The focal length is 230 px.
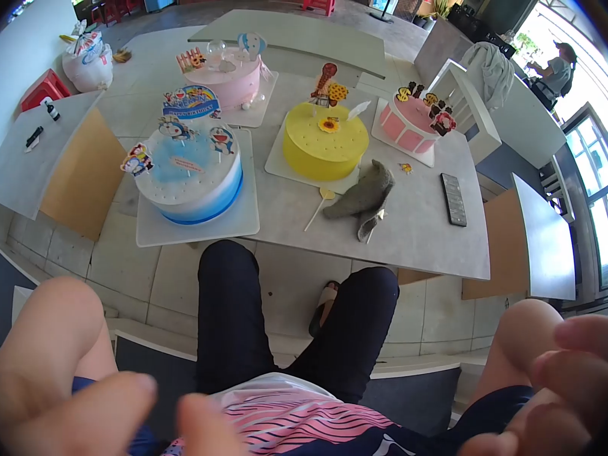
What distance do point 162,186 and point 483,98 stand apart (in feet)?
5.028

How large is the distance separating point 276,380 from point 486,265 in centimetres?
64.3

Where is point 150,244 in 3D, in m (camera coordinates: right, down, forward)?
(-0.310, 0.031, 0.399)

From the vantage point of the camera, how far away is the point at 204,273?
41.2 cm

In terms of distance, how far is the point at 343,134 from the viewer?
0.462 m

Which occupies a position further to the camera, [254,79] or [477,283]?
[477,283]

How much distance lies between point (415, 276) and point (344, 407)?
89.4 cm

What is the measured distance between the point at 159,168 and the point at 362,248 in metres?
0.429

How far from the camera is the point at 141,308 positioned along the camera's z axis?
0.751 metres

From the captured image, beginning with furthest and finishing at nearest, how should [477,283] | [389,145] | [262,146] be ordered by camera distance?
[477,283], [389,145], [262,146]

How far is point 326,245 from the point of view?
0.465 m

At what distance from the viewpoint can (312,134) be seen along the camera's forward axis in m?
0.446

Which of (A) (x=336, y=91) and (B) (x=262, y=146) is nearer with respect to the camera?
(A) (x=336, y=91)

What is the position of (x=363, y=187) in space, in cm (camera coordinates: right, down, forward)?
(12.7, -8.8, 48.9)

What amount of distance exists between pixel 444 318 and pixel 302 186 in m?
1.029

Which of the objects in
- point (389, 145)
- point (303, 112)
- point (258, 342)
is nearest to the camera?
point (258, 342)

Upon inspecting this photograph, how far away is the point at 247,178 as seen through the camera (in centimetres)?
48.2

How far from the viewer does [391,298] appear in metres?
0.455

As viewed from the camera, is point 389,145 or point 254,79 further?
point 389,145

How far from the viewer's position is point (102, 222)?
81.0 cm

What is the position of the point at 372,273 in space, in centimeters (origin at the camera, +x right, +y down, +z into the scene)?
(14.8, 9.7, 48.1)

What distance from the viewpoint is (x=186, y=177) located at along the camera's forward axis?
0.351m

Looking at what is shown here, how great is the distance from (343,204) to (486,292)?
1.262 m
